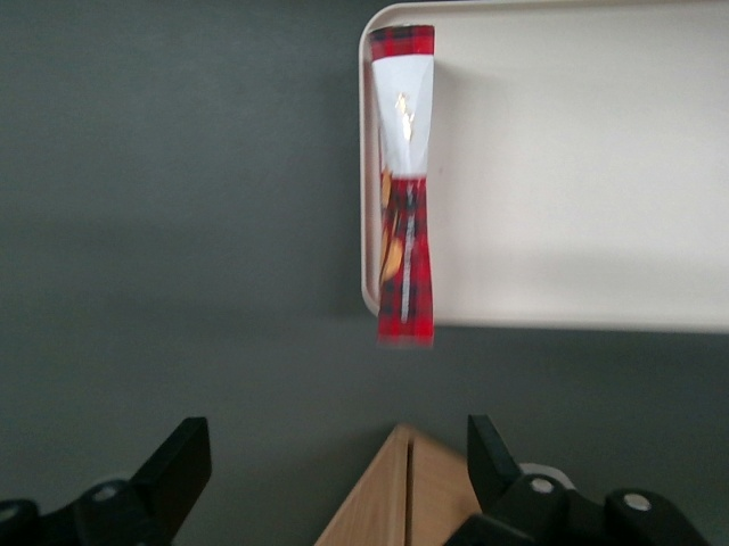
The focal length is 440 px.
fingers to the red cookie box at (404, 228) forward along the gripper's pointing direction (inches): 5.6
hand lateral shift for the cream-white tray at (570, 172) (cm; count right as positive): +18.8
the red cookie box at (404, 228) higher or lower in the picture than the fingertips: higher
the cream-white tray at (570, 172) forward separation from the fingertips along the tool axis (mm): 235
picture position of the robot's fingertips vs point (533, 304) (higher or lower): lower
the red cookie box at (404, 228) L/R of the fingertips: right
